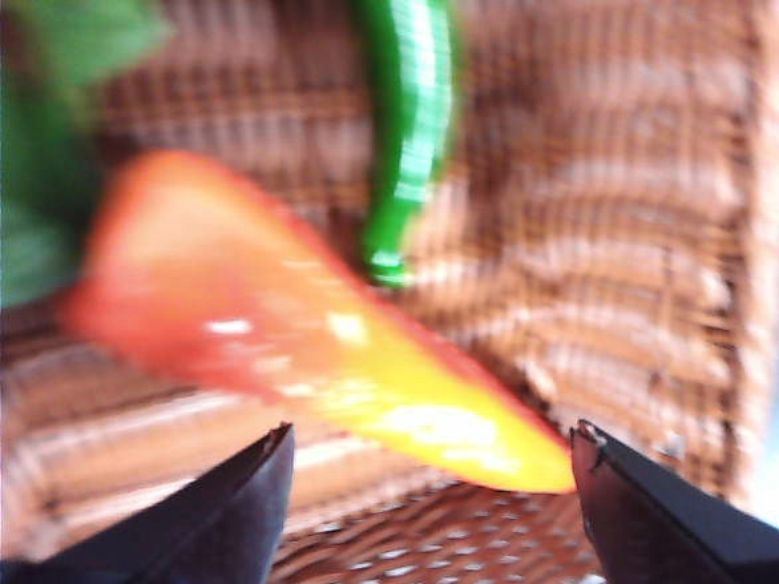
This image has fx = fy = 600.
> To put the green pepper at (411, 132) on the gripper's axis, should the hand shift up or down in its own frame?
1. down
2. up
2
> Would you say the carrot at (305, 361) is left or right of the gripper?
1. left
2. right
1
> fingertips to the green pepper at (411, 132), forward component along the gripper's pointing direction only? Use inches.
0.6 inches
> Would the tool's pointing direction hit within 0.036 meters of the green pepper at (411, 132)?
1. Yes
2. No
2
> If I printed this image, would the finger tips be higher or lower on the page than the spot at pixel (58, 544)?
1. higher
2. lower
1
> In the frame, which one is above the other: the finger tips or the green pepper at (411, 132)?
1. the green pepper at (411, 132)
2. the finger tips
1
